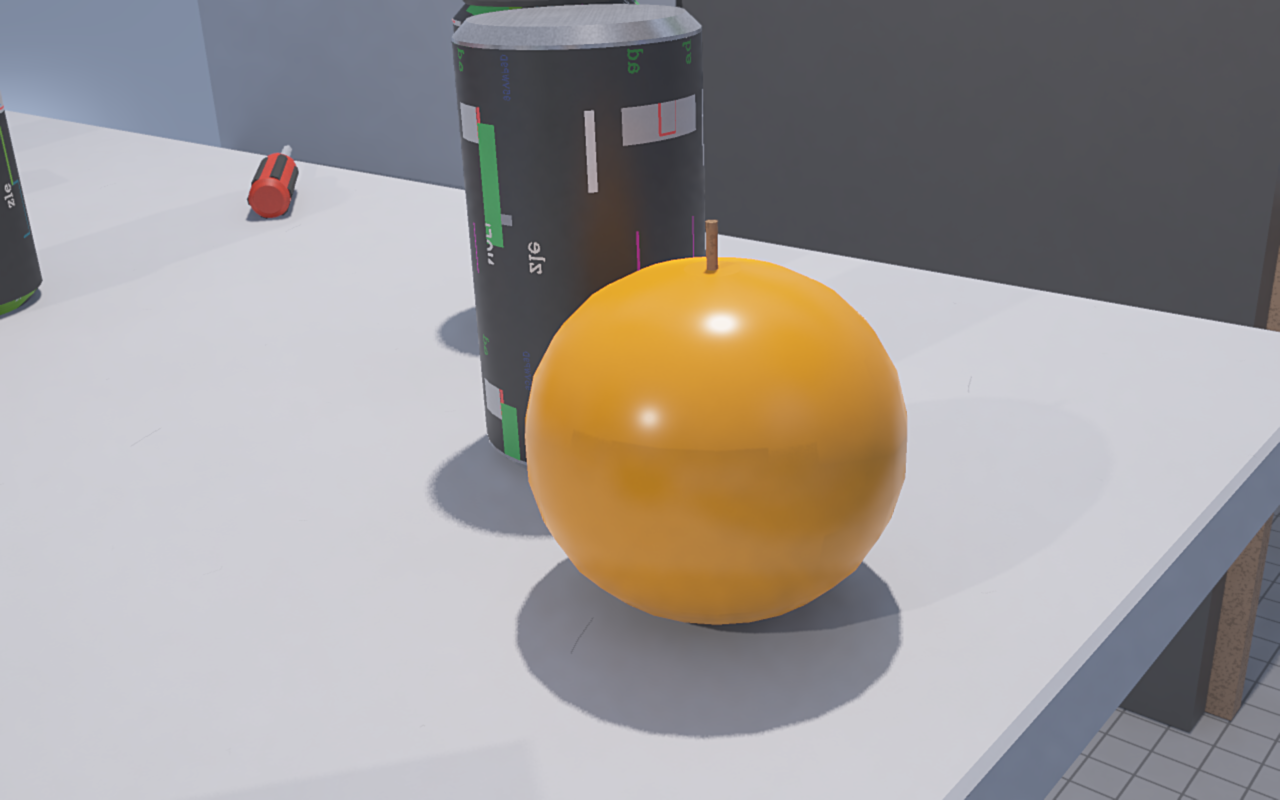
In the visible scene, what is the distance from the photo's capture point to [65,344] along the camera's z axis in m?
0.477

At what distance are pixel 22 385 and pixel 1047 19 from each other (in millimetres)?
1269

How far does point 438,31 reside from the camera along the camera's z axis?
452.8 centimetres

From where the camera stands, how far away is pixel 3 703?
0.262m

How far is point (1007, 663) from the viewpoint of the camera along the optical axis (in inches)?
10.34

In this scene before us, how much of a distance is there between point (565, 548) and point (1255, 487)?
20.7 cm

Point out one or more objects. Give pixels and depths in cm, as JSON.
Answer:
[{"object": "can", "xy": [571, 172], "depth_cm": 31.5}]

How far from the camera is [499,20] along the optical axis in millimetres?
325

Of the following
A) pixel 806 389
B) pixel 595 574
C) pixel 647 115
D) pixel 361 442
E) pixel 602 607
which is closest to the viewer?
pixel 806 389

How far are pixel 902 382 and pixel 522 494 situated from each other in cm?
13.9

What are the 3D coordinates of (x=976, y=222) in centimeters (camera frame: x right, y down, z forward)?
(41.6, -22.0, 155.8)

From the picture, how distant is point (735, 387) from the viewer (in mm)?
240

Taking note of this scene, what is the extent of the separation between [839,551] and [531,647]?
71mm

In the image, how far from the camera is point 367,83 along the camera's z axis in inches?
191.44

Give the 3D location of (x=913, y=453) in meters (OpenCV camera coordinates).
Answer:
(0.078, 0.015, 0.360)

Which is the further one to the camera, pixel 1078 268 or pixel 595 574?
pixel 1078 268

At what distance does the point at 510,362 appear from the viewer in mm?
342

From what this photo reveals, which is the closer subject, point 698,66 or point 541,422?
point 541,422
